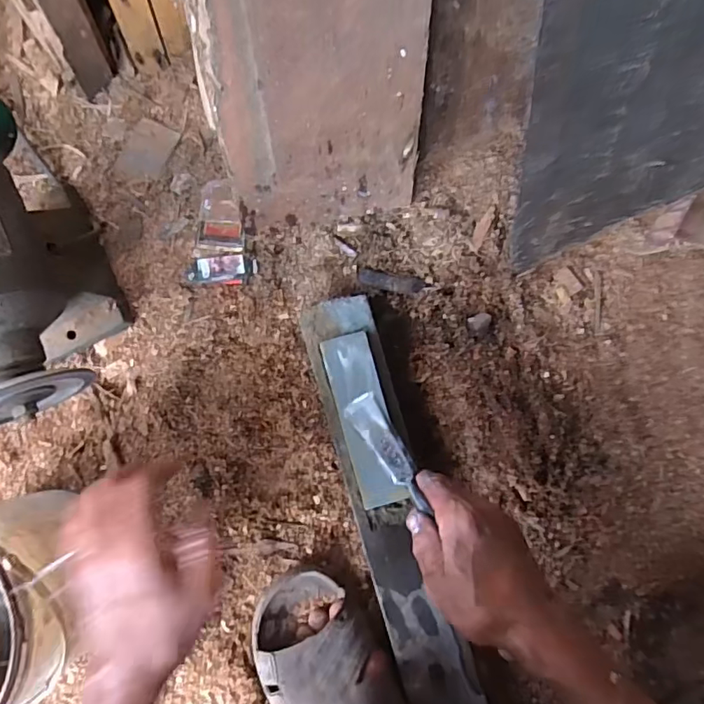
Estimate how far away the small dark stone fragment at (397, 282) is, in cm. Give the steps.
Edges: (356, 274), (427, 286)
Actual size ≈ 8.0 cm
Apparent size = √((427 − 356)² + (286 − 274)²) = 72 px
Focal length ≈ 530 px
Depth = focal length × actual size ÷ apparent size = 530 × 8.0 ÷ 72 = 58.9 cm
